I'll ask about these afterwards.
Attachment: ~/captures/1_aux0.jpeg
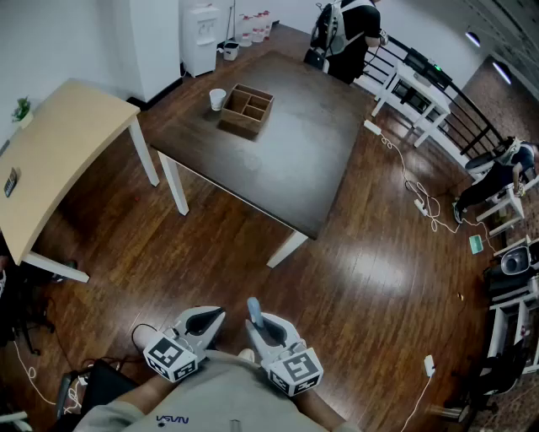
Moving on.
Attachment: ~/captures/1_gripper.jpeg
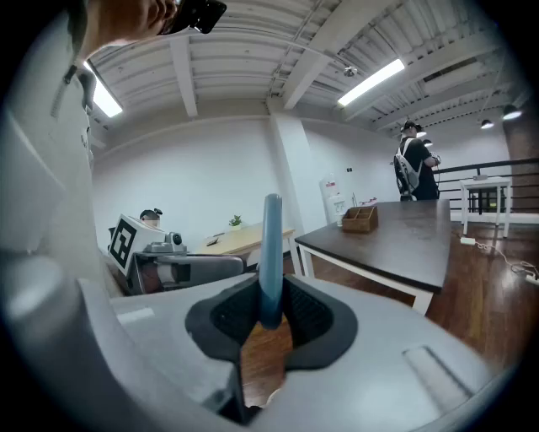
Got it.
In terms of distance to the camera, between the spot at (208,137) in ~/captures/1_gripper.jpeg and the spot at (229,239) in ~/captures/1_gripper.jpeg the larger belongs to the spot at (208,137) in ~/captures/1_gripper.jpeg.
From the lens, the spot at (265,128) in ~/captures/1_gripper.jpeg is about 2.09 m away.
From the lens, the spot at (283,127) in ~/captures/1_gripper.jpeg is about 1.96 m away.
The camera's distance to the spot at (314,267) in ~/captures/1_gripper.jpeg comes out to 1.70 m.
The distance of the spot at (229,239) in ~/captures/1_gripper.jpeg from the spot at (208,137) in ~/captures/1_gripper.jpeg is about 1.68 m.
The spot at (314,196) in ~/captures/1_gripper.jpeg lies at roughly 2.14 m from the camera.
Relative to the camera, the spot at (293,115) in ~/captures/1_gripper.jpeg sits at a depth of 2.01 m.
